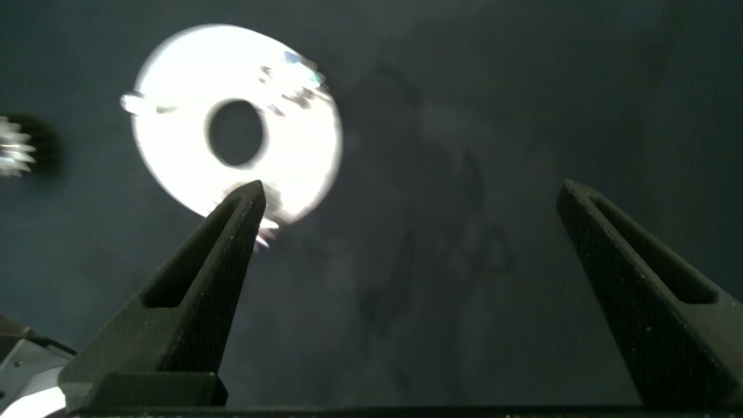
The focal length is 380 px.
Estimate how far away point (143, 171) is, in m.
0.279
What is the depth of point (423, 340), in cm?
31.6
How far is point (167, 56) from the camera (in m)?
0.243
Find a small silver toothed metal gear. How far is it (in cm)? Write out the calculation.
Location: (16, 150)
Edge pixels: (17, 124), (17, 175)
Apparent size = 175 − 124 = 51 px
True size ≈ 3.7 cm
Distance from the camera = focal length × true size / apparent size = 380 × 3.7 / 51 = 27.6 cm
